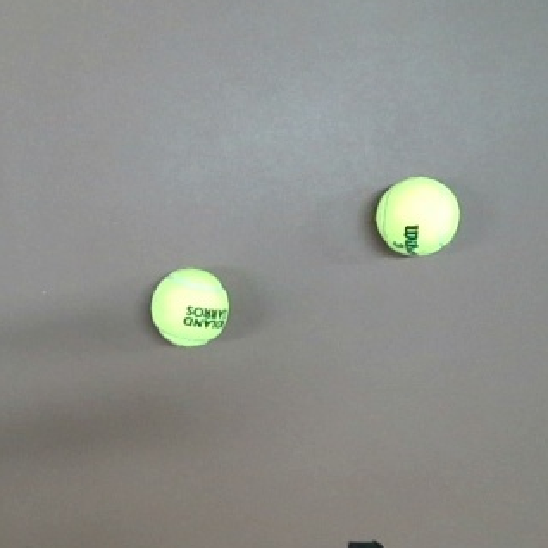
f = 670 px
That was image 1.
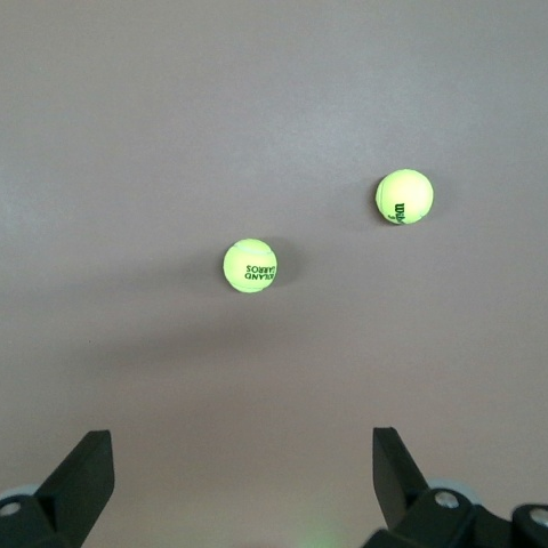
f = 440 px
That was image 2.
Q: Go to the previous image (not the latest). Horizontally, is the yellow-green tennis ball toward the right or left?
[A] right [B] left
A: [B]
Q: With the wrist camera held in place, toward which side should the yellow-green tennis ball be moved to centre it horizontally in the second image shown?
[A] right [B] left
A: [B]
